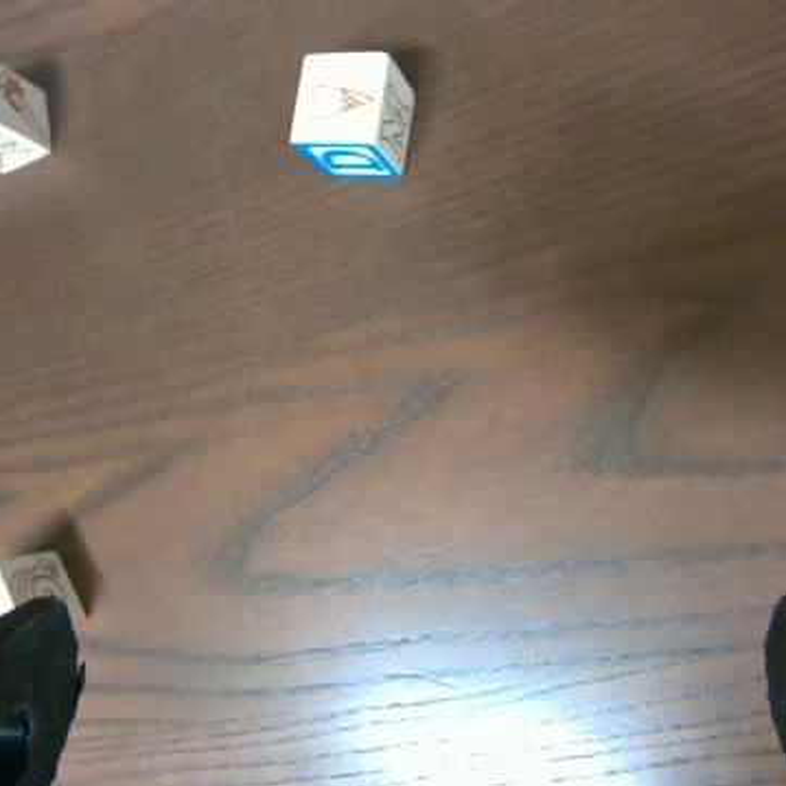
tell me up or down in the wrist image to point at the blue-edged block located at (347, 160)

Up

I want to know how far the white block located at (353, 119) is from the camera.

Roughly 0.223 metres

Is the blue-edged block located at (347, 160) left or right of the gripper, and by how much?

Left 0.023 metres

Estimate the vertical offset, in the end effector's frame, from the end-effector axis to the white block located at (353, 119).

Up 0.056 metres

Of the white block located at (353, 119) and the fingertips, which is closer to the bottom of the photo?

The fingertips

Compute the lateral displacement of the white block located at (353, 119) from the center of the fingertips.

Left 0.019 metres

